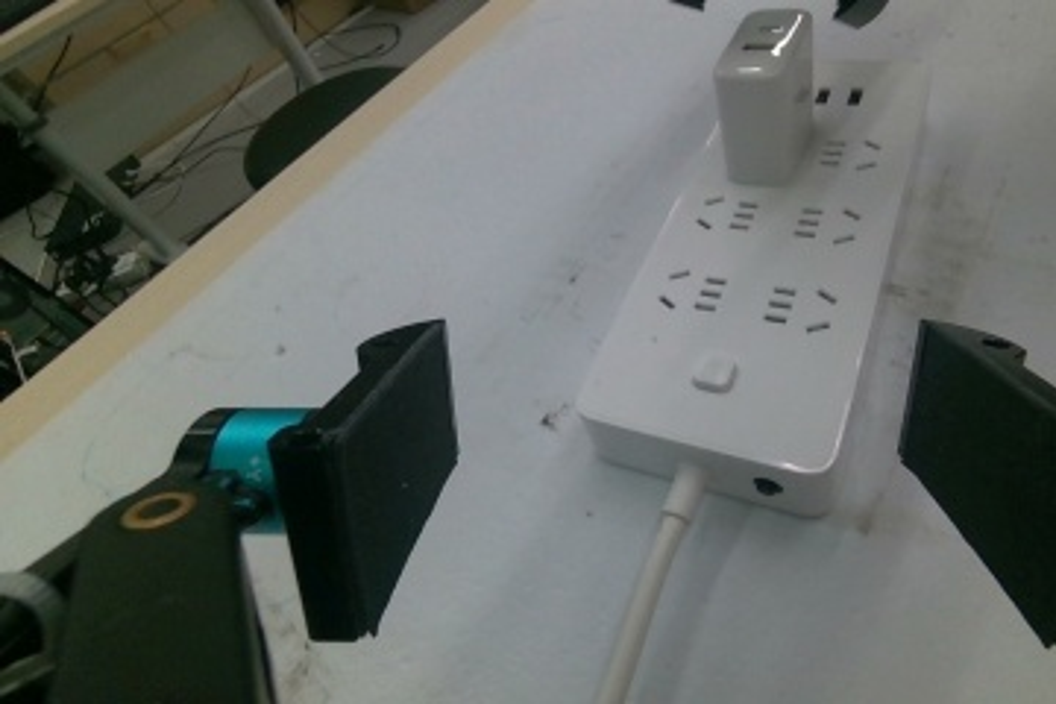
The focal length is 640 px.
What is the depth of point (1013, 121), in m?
0.292
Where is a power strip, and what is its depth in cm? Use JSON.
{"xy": [723, 376], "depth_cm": 20.4}
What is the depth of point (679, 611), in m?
0.194
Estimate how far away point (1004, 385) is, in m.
0.083
